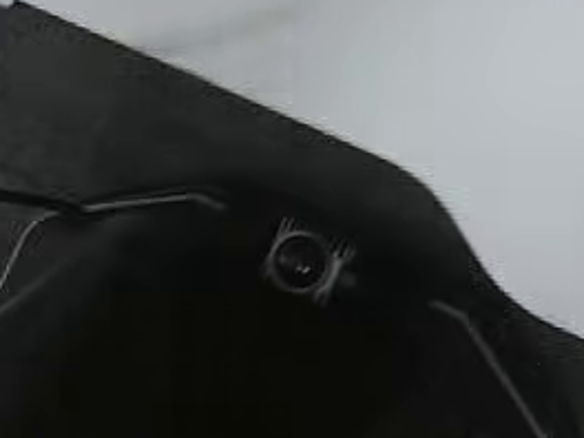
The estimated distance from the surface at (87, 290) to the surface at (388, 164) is 22.0 cm.
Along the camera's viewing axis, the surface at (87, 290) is 10.4 cm out.
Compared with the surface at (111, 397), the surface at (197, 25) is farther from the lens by 22.7 cm.
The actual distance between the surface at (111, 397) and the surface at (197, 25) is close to 23.9 cm.
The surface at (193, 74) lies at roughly 33.6 cm from the camera.
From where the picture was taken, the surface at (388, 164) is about 31.8 cm away.
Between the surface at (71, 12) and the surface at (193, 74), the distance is 4.7 cm.
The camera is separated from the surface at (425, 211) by 31.6 cm.
